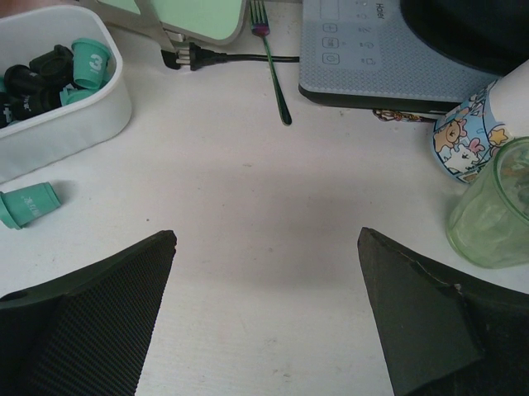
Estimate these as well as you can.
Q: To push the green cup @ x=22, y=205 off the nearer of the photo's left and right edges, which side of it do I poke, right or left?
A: Right.
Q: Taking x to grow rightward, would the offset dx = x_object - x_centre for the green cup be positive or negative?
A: Negative.
